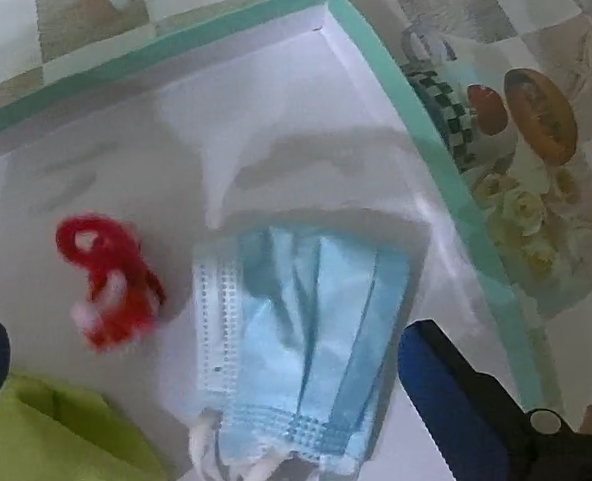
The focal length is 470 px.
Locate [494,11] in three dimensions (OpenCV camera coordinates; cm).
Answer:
(11.5, -11.8, 21.8)

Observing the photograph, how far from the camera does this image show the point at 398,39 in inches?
8.23

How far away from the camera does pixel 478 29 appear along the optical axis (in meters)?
0.214

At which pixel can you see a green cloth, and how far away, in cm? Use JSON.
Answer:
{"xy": [55, 468], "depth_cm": 13.4}

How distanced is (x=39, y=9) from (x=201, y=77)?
4.39 inches

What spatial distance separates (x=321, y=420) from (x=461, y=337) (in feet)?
0.226

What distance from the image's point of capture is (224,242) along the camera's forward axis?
0.173 metres

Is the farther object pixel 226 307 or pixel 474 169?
pixel 474 169

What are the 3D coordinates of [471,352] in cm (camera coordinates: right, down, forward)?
(7.2, 4.6, 17.7)

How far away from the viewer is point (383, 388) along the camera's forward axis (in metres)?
0.174

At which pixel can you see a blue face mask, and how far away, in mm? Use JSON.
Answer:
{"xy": [297, 332], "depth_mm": 154}

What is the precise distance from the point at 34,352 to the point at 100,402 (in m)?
0.038

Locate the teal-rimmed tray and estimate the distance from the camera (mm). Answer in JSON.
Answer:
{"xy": [114, 73], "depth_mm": 176}

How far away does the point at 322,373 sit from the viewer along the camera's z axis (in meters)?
0.150

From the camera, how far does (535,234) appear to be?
7.55 inches

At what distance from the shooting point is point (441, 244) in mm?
185

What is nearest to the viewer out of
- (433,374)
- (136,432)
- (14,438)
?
(433,374)

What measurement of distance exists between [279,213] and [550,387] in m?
0.144

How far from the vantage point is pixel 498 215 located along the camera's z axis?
0.193 metres
